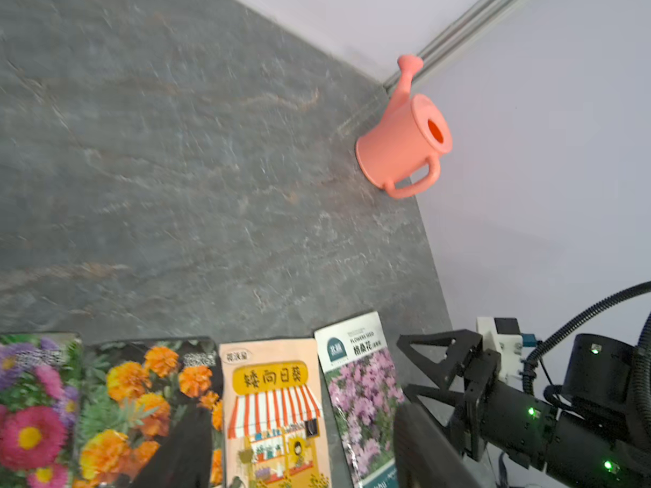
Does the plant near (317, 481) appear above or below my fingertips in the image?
below
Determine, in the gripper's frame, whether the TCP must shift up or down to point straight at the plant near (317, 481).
down
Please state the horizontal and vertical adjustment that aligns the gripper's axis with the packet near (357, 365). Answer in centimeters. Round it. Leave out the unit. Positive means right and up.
[7, -25]
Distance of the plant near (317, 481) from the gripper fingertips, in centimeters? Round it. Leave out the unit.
31
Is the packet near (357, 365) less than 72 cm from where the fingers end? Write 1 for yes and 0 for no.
1
